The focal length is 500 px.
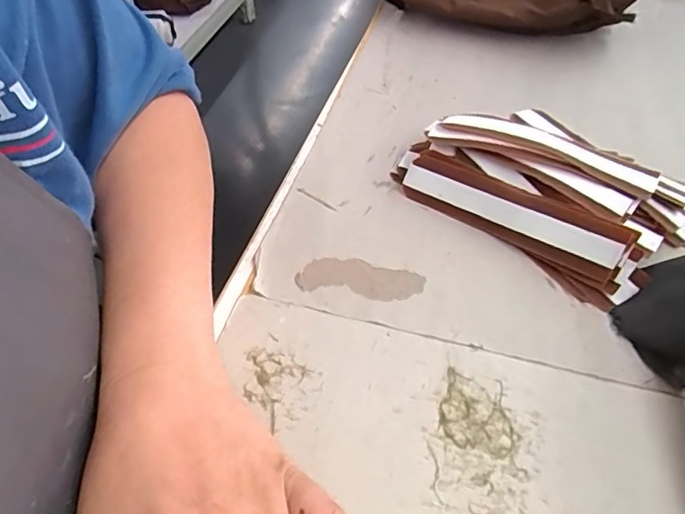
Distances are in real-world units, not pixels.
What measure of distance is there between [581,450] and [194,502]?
178 millimetres

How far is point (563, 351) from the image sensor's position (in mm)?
278

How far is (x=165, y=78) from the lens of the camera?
288 millimetres

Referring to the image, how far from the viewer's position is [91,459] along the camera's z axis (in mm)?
198

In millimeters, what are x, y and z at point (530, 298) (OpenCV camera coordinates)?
(110, 24, 302)

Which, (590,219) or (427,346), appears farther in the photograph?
(590,219)

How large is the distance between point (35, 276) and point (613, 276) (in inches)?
11.79

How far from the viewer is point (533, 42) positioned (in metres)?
0.539

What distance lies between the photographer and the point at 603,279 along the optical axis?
0.303 meters

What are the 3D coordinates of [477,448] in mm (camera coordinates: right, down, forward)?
(63, 90, 241)

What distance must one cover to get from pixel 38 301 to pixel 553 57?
54.3 cm

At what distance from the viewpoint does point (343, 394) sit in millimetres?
257

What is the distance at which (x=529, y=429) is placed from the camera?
24.8cm

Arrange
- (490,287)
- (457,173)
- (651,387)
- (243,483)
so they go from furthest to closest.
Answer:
(457,173) > (490,287) > (651,387) > (243,483)

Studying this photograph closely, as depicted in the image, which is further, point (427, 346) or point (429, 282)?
point (429, 282)

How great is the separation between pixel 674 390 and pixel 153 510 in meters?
0.253

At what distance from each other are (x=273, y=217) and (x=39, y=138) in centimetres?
18.0

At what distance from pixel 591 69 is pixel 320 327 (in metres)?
0.444

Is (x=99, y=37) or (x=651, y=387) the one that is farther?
(x=651, y=387)

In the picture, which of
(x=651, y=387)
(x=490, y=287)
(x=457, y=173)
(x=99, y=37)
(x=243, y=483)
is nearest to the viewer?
(x=243, y=483)

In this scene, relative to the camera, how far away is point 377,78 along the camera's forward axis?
0.477 m

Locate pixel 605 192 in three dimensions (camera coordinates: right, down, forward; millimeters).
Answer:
(163, -40, 323)

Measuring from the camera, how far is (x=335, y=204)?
35.2cm
